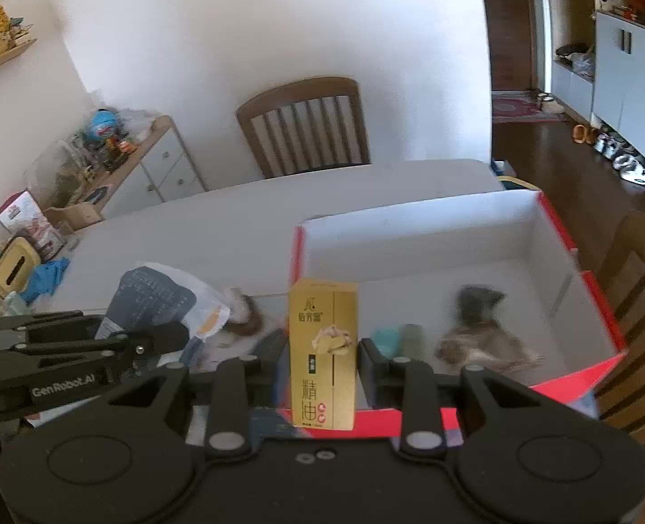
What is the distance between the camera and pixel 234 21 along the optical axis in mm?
945

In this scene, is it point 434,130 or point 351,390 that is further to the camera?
point 434,130

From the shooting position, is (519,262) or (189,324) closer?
(189,324)

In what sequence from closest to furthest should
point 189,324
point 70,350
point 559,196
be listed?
point 70,350, point 189,324, point 559,196

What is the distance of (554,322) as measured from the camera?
305mm

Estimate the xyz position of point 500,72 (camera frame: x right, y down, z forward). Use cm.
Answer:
(155.2, -167.5, 228.0)

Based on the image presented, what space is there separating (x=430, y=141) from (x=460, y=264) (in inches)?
41.17

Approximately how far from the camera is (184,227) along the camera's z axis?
64.3 cm

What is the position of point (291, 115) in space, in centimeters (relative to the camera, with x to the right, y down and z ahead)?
(-11.9, -55.5, 117.6)

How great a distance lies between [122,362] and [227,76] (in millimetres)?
1265

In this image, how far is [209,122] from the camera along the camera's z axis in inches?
49.22

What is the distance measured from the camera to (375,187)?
0.569 meters

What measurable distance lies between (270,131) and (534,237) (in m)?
1.079

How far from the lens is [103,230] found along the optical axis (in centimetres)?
76.4

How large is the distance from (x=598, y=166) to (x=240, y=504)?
96.73 inches

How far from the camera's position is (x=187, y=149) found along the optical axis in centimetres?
134.0

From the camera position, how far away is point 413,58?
102.6 cm
